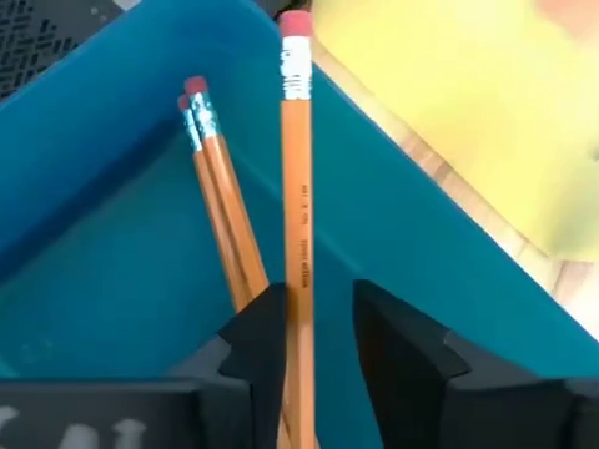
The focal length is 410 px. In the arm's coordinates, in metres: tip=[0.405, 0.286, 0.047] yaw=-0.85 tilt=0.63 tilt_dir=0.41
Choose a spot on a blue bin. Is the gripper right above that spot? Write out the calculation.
Blue bin: at (65, 250)
Where the gripper would land: (281, 308)
Error right in the picture ≈ -0.078 m
Error up in the picture ≈ 0.019 m
Picture right, in the arm's axes = (cos(yaw), sin(yaw)) = (cos(-0.85), sin(-0.85)) = (0.660, -0.751)
Picture up, in the arm's axes = (-sin(yaw), cos(yaw)) = (0.751, 0.660)
Move = error right × picture right + error up × picture up = -0.078 × (0.660, -0.751) + 0.019 × (0.751, 0.660) = (-0.037, 0.071) m
New position = tip + move = (0.405, 0.286) + (-0.037, 0.071) = (0.368, 0.357) m
Length of the move = √((-0.037)² + 0.071²) = 0.080 m
Lined up (within 0.02 m)? 0.080 ≥ 0.02, so no
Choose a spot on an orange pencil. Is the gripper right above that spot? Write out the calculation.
Orange pencil: at (296, 175)
Where the gripper would land: (281, 308)
Error right in the picture ≈ -0.011 m, after correcting for the viewing angle (in raw pixels, the point is right of the landing spot)
Error up in the picture ≈ 0.027 m
Picture right, in the arm's axes = (cos(yaw), sin(yaw)) = (cos(-0.85), sin(-0.85)) = (0.660, -0.751)
Picture up, in the arm's axes = (-sin(yaw), cos(yaw)) = (0.751, 0.660)
Move = error right × picture right + error up × picture up = -0.011 × (0.660, -0.751) + 0.027 × (0.751, 0.660) = (0.013, 0.026) m
New position = tip + move = (0.405, 0.286) + (0.013, 0.026) = (0.418, 0.312) m
Length of the move = √(0.013² + 0.026²) = 0.029 m
Lined up (within 0.02 m)? 0.029 ≥ 0.02, so no
